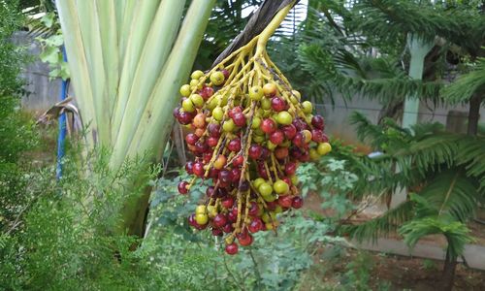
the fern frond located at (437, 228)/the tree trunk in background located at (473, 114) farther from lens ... tree trunk in background
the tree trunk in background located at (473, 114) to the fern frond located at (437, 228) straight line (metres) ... 1.3
